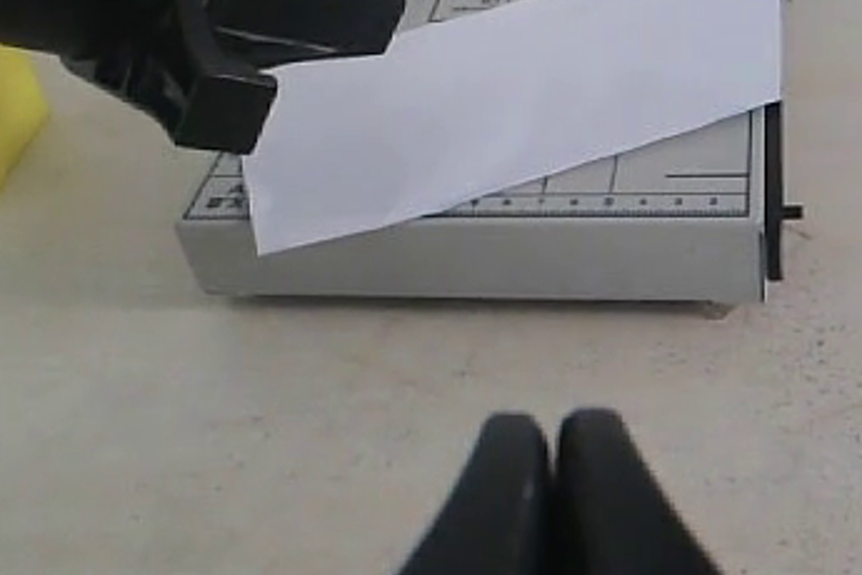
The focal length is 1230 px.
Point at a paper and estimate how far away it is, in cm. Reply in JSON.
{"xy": [480, 103], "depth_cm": 40.0}
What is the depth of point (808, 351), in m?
0.35
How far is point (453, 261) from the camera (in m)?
0.36
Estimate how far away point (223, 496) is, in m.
0.34
